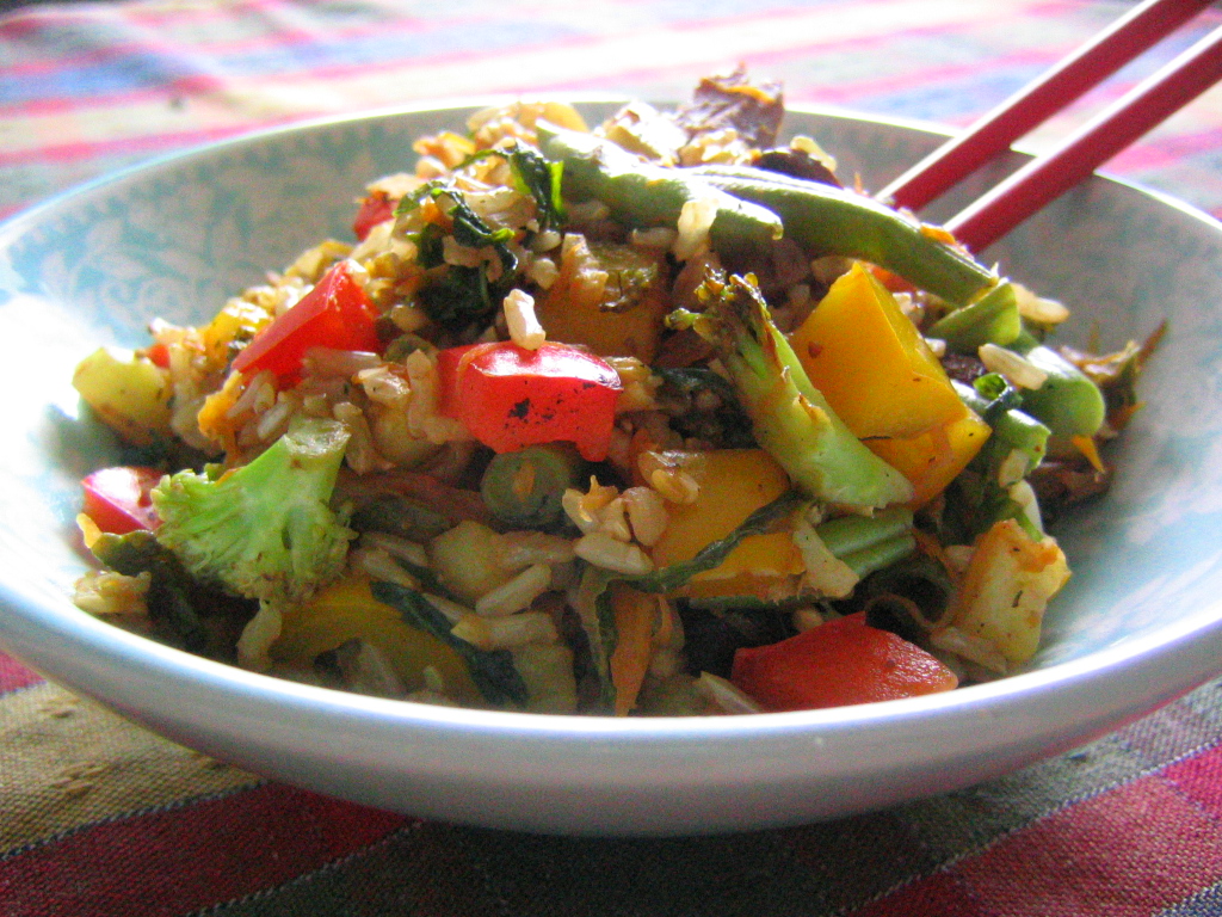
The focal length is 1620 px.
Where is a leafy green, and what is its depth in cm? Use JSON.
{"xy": [659, 583], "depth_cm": 20.8}
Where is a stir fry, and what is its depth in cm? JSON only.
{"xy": [610, 431], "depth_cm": 21.0}
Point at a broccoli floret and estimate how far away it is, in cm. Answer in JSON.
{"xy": [788, 402], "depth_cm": 20.6}
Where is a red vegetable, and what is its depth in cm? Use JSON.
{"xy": [838, 668], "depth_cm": 20.4}
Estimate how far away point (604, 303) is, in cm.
21.6
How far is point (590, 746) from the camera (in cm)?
16.2
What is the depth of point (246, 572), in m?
0.210
